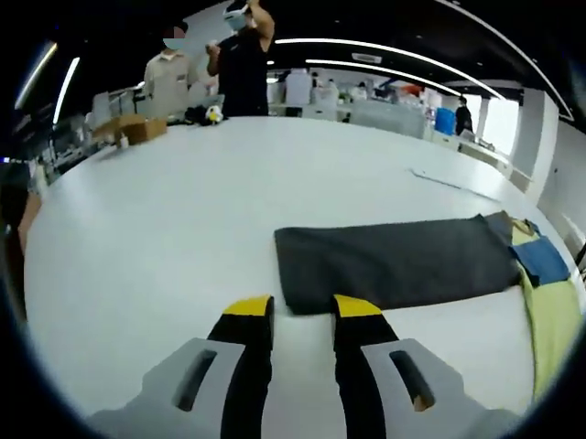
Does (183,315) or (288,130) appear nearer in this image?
(183,315)

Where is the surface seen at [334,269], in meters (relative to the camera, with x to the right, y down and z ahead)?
(0.027, 0.044, 0.153)

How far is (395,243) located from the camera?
0.18 metres

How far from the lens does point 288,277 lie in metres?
0.14

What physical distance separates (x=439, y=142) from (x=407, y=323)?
2.58 meters

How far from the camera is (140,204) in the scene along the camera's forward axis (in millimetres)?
225

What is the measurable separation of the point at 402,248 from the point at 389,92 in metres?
6.68

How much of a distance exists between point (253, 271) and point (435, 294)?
157mm

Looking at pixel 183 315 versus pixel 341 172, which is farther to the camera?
pixel 341 172

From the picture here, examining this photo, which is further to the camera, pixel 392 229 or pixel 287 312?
pixel 392 229

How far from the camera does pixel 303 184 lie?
28.3 centimetres

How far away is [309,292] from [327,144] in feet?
1.43

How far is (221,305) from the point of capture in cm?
12.1

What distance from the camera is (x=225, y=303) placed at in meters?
0.12

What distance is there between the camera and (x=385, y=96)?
4.89 meters

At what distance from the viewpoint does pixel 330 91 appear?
2.00m

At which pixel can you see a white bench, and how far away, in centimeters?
(166, 219), 19.9 centimeters

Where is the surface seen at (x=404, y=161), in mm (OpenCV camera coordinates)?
(256, -134, 420)
